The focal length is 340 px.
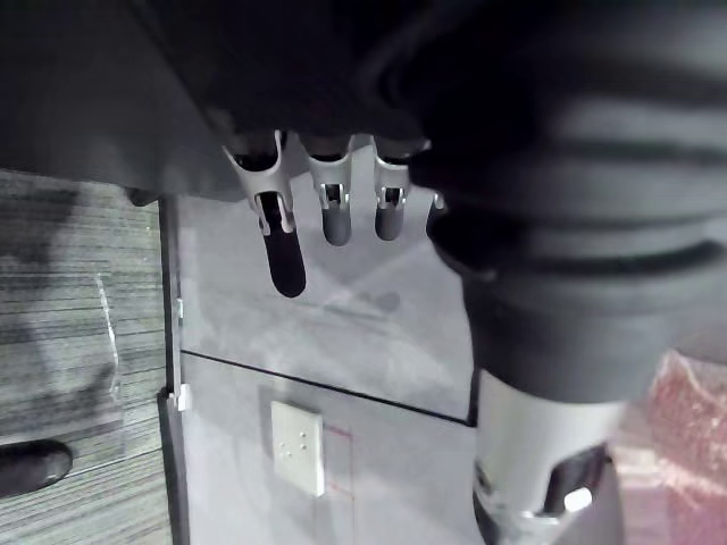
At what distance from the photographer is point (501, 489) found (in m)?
0.101

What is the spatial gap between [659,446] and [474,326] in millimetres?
166

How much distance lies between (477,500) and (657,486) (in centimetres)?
13.3

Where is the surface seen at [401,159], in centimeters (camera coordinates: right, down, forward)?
(1.2, -5.0, 13.7)

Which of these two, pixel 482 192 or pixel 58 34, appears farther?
pixel 58 34

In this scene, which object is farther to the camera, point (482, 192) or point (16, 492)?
point (16, 492)

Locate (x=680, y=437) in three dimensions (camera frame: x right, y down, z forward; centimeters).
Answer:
(15.1, 7.4, 16.7)

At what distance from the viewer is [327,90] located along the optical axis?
6.7 cm

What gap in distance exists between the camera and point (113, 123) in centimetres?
24.3

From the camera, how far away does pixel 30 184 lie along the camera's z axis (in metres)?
0.441

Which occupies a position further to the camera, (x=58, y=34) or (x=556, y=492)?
(x=58, y=34)

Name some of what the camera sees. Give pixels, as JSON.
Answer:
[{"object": "small white rectangular wall plate", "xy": [297, 447]}]

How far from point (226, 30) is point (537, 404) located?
9.8 centimetres

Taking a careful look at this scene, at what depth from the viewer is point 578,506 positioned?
0.095m

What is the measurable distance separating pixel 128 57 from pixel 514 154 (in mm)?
218

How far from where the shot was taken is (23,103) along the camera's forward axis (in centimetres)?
21.2

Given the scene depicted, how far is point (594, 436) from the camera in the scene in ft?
0.268

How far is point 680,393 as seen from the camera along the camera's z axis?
0.554 ft
